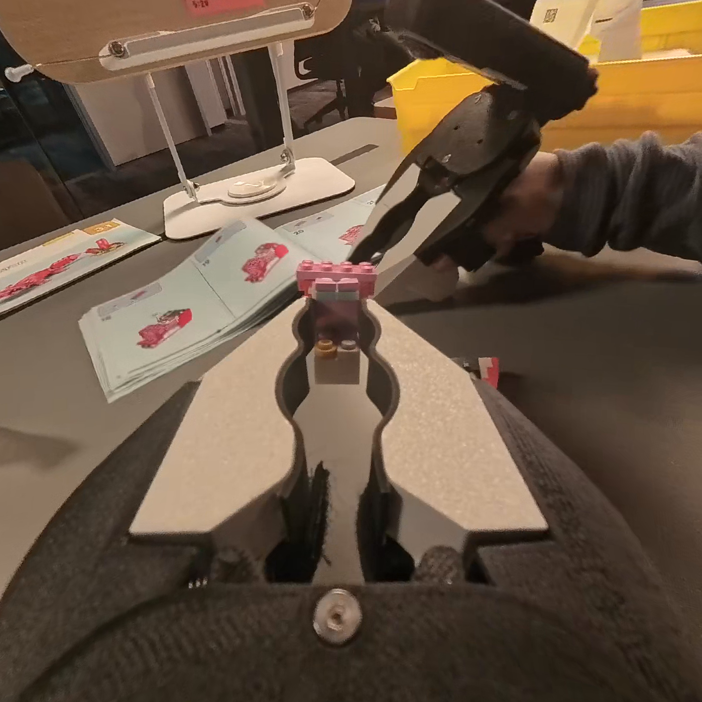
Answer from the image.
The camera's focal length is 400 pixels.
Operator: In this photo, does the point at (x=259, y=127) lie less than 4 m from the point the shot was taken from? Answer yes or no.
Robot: Yes.
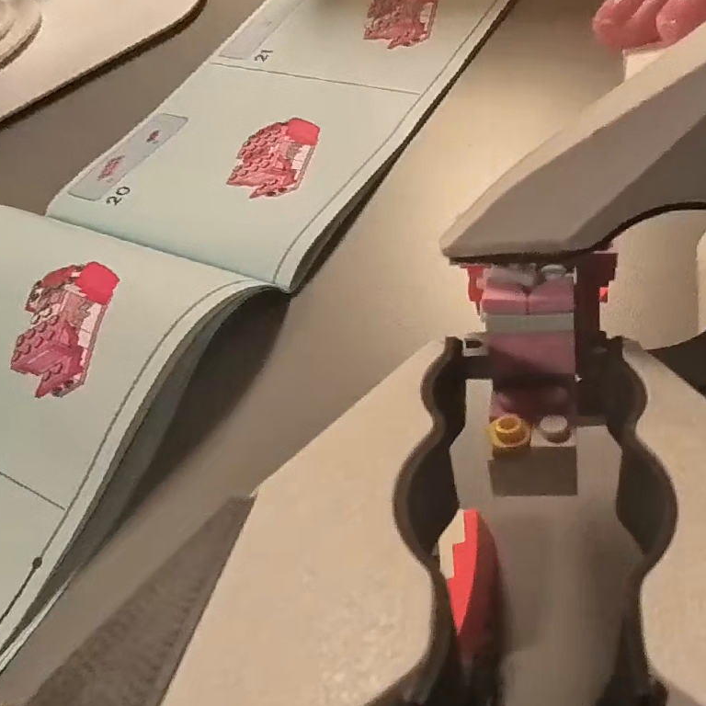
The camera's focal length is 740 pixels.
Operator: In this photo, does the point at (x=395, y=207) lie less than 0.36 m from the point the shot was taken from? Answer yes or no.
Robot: Yes.
